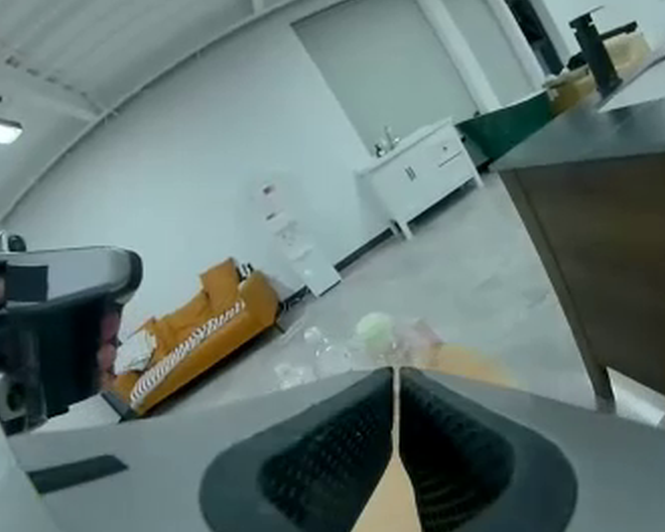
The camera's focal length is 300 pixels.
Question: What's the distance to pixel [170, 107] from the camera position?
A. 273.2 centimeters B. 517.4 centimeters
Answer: A

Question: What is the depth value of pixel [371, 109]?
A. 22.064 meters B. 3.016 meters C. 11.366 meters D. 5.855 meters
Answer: B

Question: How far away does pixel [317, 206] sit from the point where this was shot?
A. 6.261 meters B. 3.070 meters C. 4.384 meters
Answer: B

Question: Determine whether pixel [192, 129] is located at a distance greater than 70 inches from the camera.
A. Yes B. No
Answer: A

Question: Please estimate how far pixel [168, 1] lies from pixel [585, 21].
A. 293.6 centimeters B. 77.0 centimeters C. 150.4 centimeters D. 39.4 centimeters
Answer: A

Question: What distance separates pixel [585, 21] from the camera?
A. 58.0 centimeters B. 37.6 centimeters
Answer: B

